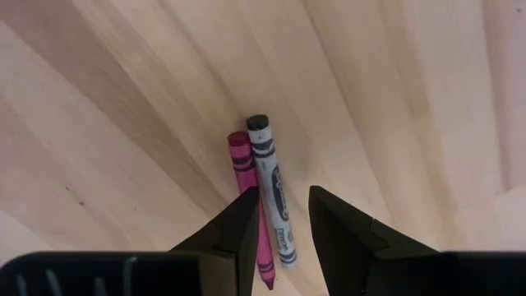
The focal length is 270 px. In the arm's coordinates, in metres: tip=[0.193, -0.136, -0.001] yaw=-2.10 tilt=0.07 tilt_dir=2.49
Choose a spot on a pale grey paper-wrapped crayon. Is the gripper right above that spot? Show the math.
Pale grey paper-wrapped crayon: at (273, 188)
Where the gripper would land: (285, 191)
Error right in the image ≈ -0.005 m
Error up in the image ≈ 0.001 m
Image right, in the arm's axes = (cos(yaw), sin(yaw)) = (cos(-2.10), sin(-2.10)) = (-0.505, -0.863)
Image up, in the arm's axes = (-sin(yaw), cos(yaw)) = (0.863, -0.505)
Move = error right × image right + error up × image up = -0.005 × (-0.505, -0.863) + 0.001 × (0.863, -0.505) = (0.003, 0.004) m
Target = tip + move = (0.193, -0.136) + (0.003, 0.004) = (0.196, -0.132) m
Distance to move = √(0.003² + 0.004²) = 0.005 m
Lined up (within 0.02 m)? 0.005 < 0.02, so yes
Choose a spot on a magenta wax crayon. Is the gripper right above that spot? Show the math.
Magenta wax crayon: at (245, 174)
Where the gripper would land: (285, 191)
Error right in the image ≈ -0.017 m
Error up in the image ≈ 0.009 m
Image right, in the arm's axes = (cos(yaw), sin(yaw)) = (cos(-2.10), sin(-2.10)) = (-0.505, -0.863)
Image up, in the arm's axes = (-sin(yaw), cos(yaw)) = (0.863, -0.505)
Move = error right × image right + error up × image up = -0.017 × (-0.505, -0.863) + 0.009 × (0.863, -0.505) = (0.016, 0.010) m
Target = tip + move = (0.193, -0.136) + (0.016, 0.010) = (0.209, -0.126) m
Distance to move = √(0.016² + 0.010²) = 0.019 m
Lined up (within 0.02 m)? 0.019 < 0.02, so yes
